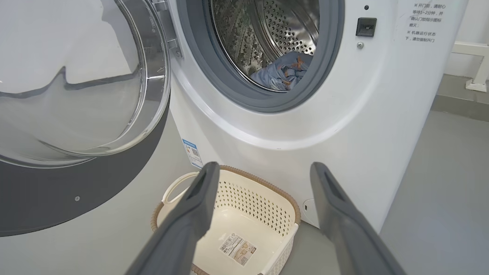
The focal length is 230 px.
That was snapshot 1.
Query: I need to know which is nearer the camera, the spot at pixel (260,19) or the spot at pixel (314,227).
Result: The spot at pixel (314,227)
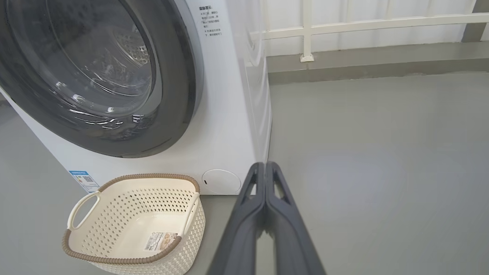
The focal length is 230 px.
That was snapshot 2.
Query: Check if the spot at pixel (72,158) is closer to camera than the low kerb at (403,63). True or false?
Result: True
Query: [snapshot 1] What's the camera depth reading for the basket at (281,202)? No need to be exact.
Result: 496 millimeters
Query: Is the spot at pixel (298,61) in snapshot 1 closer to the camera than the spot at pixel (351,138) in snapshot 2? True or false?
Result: True
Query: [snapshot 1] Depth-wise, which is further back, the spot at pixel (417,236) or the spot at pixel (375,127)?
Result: The spot at pixel (417,236)
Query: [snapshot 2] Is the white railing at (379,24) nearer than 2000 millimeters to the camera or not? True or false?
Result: True
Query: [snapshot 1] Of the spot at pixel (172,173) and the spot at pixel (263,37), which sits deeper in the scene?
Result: The spot at pixel (172,173)
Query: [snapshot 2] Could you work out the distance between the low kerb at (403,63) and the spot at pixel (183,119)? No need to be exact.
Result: 1089 millimeters
